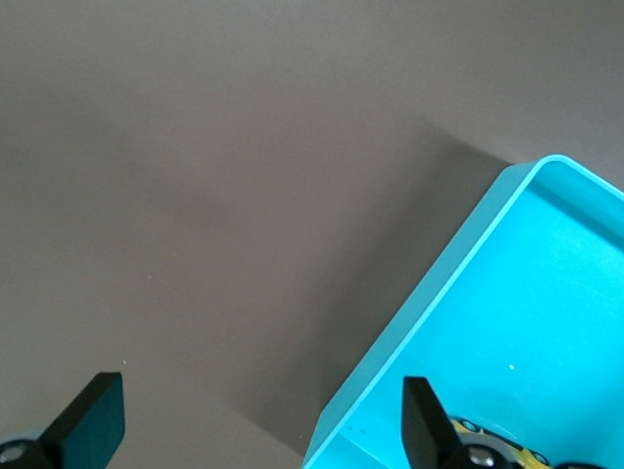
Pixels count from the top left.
Along the approach direction, how far must the gripper still advance to reach the turquoise bin at pixel (546, 323)?
0.245 metres
For alignment with the turquoise bin at pixel (546, 323), is a left correction of the hand required?
No
